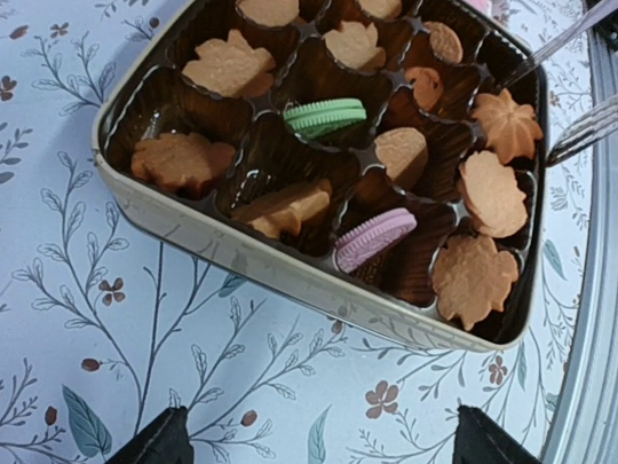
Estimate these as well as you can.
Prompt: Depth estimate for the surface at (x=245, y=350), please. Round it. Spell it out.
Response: six inches

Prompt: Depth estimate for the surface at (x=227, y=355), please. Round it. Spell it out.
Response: six inches

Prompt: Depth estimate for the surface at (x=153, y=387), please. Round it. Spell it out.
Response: six inches

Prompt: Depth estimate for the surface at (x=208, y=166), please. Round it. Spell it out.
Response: six inches

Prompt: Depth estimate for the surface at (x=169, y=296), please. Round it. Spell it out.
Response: six inches

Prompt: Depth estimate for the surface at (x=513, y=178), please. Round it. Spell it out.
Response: six inches

